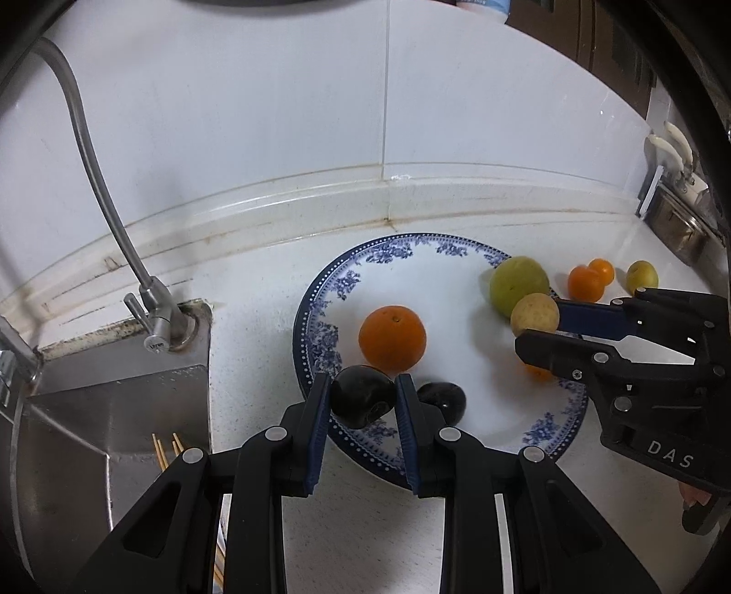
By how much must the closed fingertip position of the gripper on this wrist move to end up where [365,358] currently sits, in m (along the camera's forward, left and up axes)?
(0.037, -0.002, 0.005)

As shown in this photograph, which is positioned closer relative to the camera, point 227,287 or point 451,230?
point 227,287

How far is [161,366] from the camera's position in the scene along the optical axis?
182 mm

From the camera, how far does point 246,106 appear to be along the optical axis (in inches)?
6.61

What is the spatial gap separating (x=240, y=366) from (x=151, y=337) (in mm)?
70

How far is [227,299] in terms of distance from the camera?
21.0cm

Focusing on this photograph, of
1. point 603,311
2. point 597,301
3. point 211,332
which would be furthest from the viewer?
point 597,301

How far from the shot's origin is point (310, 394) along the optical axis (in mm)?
98

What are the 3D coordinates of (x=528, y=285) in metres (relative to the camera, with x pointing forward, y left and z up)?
(0.168, -0.114, 0.016)

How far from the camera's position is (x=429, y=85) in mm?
191

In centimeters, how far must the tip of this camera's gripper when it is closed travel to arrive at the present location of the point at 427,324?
7.7

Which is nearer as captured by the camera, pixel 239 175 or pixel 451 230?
pixel 239 175

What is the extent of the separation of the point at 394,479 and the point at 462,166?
299mm

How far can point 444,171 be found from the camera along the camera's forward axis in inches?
10.49

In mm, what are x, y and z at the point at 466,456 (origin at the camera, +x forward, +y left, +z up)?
(64, -28, -39)

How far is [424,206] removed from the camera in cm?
28.0

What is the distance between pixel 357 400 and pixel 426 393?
0.164 feet

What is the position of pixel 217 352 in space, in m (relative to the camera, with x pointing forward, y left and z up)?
(0.176, 0.102, -0.031)

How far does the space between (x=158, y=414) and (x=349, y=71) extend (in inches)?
12.03

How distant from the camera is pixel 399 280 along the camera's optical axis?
0.216m

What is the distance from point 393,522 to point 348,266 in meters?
0.176

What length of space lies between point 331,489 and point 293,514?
0.080 feet

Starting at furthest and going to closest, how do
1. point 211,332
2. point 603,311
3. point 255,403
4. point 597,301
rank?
point 597,301
point 211,332
point 255,403
point 603,311

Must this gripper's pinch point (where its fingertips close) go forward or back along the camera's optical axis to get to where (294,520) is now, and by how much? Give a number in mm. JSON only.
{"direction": "back", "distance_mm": 23}

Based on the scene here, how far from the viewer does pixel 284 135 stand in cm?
19.8

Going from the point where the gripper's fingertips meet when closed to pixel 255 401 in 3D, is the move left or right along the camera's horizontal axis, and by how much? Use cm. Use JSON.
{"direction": "left", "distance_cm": 6.4}
